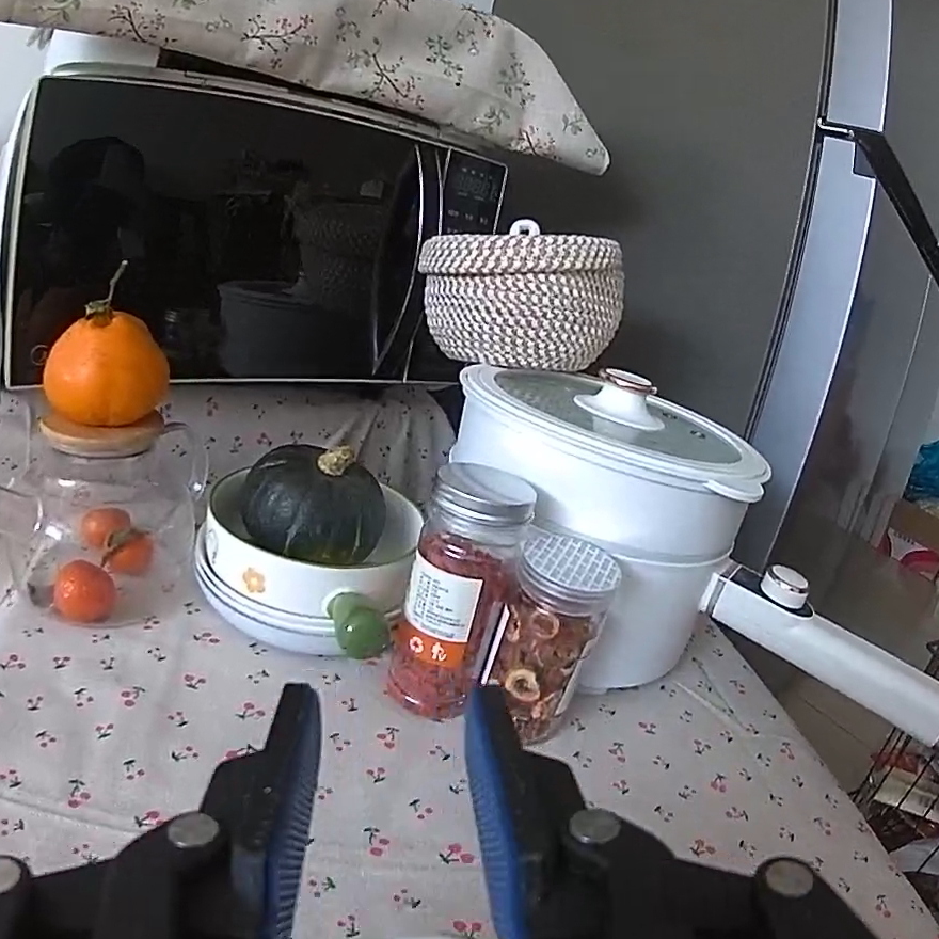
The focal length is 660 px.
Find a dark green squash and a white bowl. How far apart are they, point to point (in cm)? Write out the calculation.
Dark green squash: pixel (311, 502), depth ≈ 40.6 cm
White bowl: pixel (299, 588), depth ≈ 38.1 cm
Gap across the image ≈ 5.2 cm
Depth gap = 40.6 − 38.1 = 2.5 cm
Straight-line distance = √(gap across the image² + depth gap²) = √(5.2² + 2.5²) = 5.8 cm
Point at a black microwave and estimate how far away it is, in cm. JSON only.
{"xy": [263, 218], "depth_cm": 47.9}
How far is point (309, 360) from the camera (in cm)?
57.5
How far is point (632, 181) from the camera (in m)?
0.641
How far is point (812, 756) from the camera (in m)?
0.402
